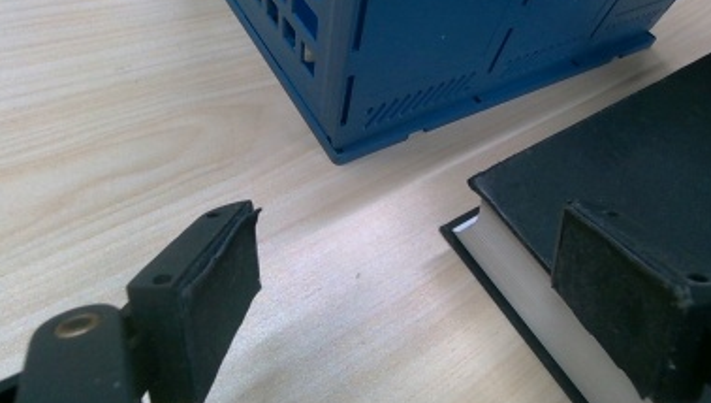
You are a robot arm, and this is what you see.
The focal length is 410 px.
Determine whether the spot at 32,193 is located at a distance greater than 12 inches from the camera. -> no
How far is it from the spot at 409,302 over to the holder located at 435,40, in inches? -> 3.9 inches
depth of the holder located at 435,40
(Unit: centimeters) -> 15.3 centimeters
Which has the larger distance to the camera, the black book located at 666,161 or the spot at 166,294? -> the black book located at 666,161
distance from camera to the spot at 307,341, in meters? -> 0.141 meters
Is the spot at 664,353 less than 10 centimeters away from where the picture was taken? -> yes
